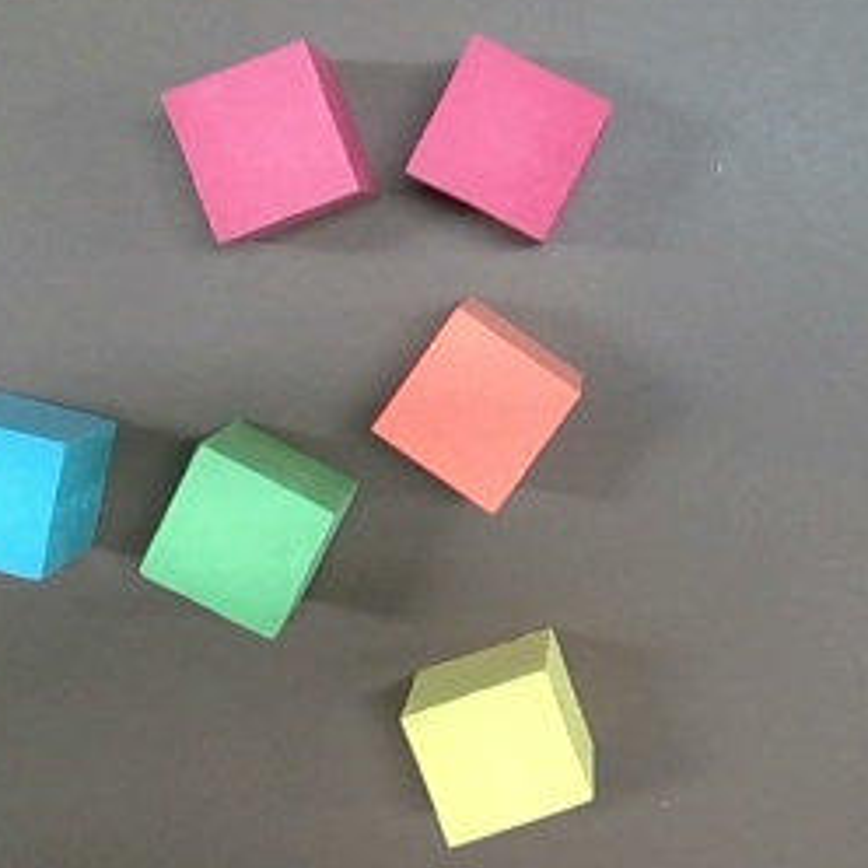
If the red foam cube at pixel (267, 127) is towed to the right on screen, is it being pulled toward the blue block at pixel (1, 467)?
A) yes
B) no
B
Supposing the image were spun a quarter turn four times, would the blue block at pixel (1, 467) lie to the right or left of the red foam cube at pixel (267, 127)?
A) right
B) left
B
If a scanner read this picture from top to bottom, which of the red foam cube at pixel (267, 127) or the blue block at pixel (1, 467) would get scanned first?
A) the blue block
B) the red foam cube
B
